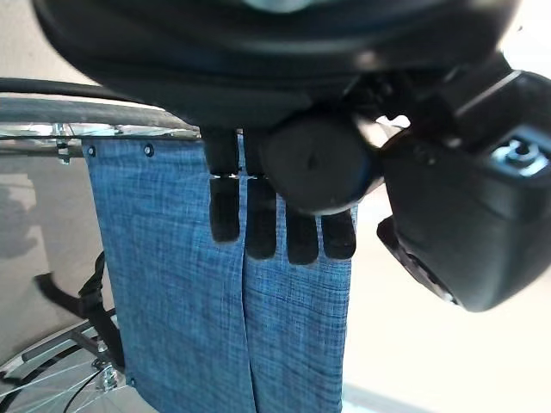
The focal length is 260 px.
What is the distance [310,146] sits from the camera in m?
0.077

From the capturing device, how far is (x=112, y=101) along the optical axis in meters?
0.238

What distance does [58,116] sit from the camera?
0.219 meters

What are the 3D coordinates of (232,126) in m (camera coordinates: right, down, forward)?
(-0.018, -0.029, 0.084)

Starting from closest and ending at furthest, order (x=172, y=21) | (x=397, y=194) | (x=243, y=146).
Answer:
(x=172, y=21) → (x=397, y=194) → (x=243, y=146)

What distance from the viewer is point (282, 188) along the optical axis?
84mm

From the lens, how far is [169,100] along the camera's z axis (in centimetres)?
6.6

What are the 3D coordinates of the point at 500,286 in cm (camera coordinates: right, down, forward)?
(5.1, 1.7, 6.3)

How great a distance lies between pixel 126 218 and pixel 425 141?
1.219ft

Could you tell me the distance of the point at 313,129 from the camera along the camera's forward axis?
7.5cm

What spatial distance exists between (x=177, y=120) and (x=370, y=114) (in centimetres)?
25.6

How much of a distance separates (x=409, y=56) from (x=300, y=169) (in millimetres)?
38

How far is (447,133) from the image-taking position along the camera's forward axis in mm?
58

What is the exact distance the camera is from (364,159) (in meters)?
0.073

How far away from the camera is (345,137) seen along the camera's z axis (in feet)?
0.239

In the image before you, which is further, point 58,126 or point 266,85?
point 58,126

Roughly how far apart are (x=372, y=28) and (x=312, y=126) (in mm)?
29

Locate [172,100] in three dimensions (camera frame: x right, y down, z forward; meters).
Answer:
(-0.029, -0.030, 0.067)

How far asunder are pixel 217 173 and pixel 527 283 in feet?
0.390

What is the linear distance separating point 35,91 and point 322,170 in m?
0.265

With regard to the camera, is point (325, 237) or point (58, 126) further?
point (58, 126)

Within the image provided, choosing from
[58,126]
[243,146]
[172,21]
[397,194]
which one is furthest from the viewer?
[58,126]

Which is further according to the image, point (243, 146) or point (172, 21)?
point (243, 146)
